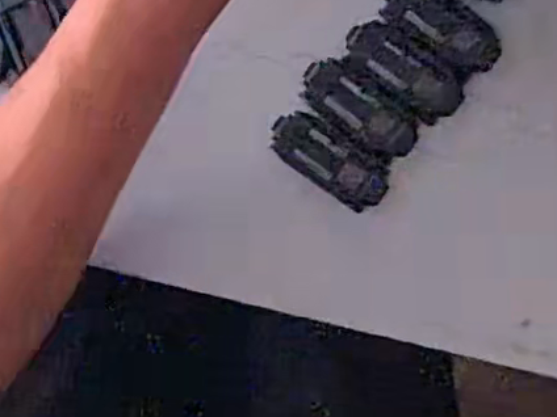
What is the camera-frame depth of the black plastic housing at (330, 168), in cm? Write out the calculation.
Edges: (275, 122), (384, 197)
Actual span across the line of sight ≈ 5.5 cm
Span in the image = √((384 − 275)² + (197 − 122)²) = 132 px
Focal length ≈ 770 px
Depth = focal length × actual span ÷ span in the image = 770 × 5.5 ÷ 132 = 32.1 cm
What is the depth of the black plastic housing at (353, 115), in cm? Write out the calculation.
Edges: (307, 70), (413, 148)
Actual span across the line of sight ≈ 5.5 cm
Span in the image = √((413 − 307)² + (148 − 70)²) = 132 px
Depth = focal length × actual span ÷ span in the image = 770 × 5.5 ÷ 132 = 32.1 cm
